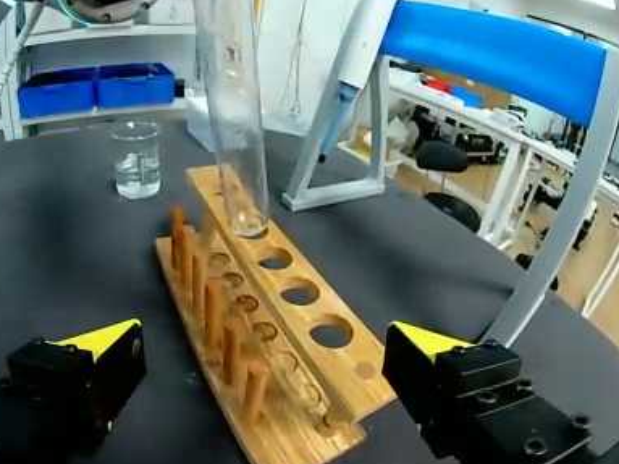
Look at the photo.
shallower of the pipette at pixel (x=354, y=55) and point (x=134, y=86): the pipette at pixel (x=354, y=55)
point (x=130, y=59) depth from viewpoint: 178.4 cm
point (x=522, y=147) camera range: 147.6 cm
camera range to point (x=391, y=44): 30.3 cm
